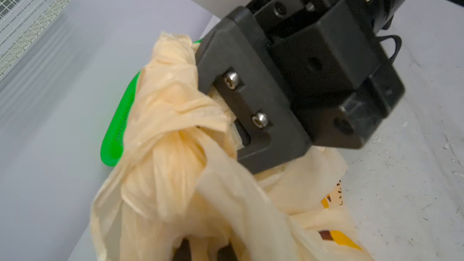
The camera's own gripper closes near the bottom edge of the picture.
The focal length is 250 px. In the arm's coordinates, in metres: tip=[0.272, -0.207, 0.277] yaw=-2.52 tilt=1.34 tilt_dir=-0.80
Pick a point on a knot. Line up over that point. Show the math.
Knot: at (164, 161)
Going straight down, the gripper lands at: (204, 257)
Gap right in the picture ≈ 0.007 m (measured in the arm's xy plane; from this camera angle, the point appears left of the landing spot)
Gap up in the picture ≈ 0.016 m
Picture right, in the arm's axes = (cos(yaw), sin(yaw)) = (cos(-2.52), sin(-2.52)) = (-0.813, -0.582)
Picture up, in the arm's axes = (-sin(yaw), cos(yaw)) = (0.582, -0.813)
Move = gap right × picture right + gap up × picture up = 0.007 × (-0.813, -0.582) + 0.016 × (0.582, -0.813) = (0.004, -0.017) m
Goal = tip + move = (0.272, -0.207) + (0.004, -0.017) = (0.276, -0.224) m
Distance to move = √(0.004² + (-0.017)²) = 0.017 m
Lined up before the move (within 0.02 m)? 0.017 < 0.02, so yes
